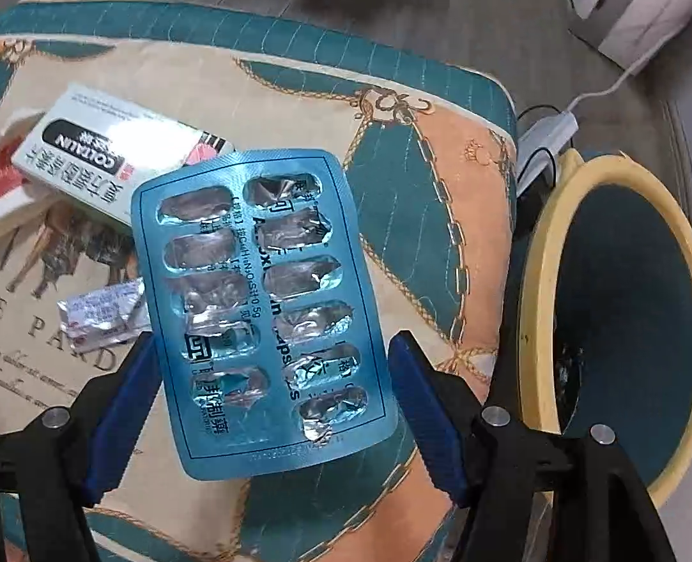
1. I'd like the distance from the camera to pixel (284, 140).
roughly 22.8cm
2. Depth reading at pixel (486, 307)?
roughly 21.9cm
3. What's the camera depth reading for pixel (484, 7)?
roughly 64.2cm
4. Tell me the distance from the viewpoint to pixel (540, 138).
roughly 48.5cm
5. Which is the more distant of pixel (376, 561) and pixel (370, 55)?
pixel (370, 55)
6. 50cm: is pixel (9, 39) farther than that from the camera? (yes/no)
no
